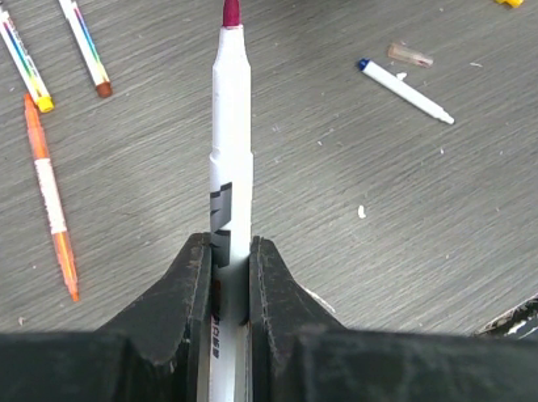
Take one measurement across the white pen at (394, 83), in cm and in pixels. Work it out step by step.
Real size ≈ 8.4 cm
Edge pixels: (359, 61), (453, 121)
Apparent size = √((453 - 359)² + (121 - 61)²) = 112 px
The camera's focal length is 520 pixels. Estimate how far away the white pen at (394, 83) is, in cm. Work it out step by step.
Distance = focal length · real size / apparent size = 520 · 8.4 / 112 = 39.0 cm
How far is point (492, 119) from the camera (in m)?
0.39
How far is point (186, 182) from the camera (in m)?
0.35
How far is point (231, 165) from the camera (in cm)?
11.5
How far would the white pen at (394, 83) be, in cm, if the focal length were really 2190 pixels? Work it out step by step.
Distance = focal length · real size / apparent size = 2190 · 8.4 / 112 = 164.2 cm
